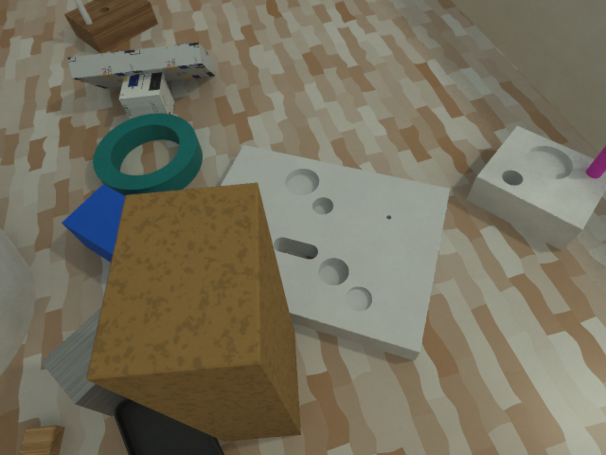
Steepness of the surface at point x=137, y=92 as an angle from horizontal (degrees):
2
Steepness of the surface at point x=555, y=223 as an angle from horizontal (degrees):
90
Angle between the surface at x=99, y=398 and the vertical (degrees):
0
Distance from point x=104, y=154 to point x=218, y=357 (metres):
0.38
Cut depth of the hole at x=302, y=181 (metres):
0.01
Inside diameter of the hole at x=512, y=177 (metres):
0.02
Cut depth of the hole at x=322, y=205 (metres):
0.01
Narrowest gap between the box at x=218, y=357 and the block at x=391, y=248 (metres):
0.01
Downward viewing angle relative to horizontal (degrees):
57
